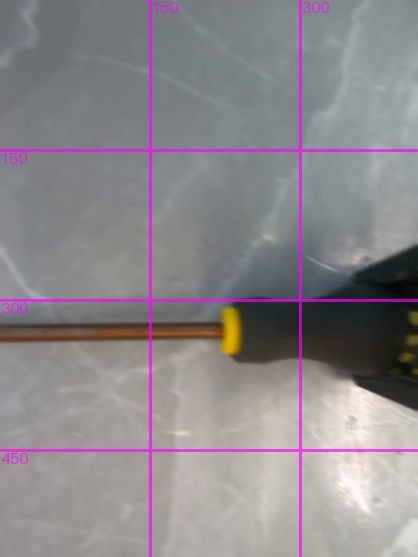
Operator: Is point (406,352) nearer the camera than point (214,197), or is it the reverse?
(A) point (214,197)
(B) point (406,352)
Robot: B
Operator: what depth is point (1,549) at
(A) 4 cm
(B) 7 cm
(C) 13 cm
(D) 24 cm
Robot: B
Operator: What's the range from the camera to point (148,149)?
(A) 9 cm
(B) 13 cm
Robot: A
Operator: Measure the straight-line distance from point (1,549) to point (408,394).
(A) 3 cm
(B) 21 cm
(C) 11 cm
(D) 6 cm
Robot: C
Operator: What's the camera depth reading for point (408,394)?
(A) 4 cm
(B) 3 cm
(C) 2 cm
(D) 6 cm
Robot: D
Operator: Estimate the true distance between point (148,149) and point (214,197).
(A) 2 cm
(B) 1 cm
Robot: A
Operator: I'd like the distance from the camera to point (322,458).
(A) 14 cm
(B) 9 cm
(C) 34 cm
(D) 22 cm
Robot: B
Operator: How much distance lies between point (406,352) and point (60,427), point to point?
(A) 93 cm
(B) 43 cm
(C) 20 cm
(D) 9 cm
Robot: D
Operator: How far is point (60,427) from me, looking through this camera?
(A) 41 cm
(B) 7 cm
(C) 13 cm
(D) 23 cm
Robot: B
